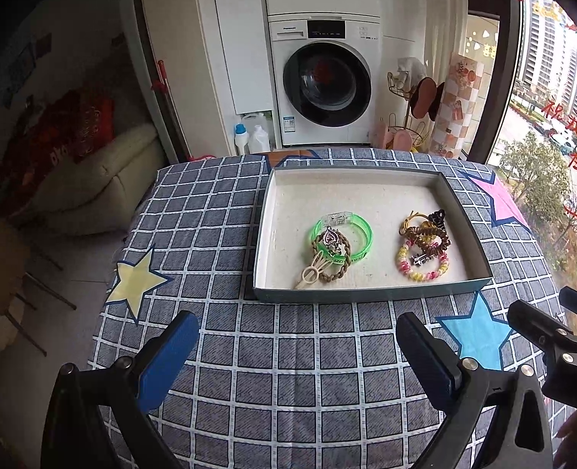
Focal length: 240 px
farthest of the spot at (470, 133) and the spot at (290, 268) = the spot at (470, 133)
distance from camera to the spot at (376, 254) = 29 centimetres
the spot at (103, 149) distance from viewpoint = 81 centimetres
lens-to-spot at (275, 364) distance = 22 centimetres
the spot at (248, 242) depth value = 32 centimetres
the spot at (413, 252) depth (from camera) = 28 centimetres
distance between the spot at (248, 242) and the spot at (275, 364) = 17 centimetres
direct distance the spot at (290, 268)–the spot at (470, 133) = 130 centimetres
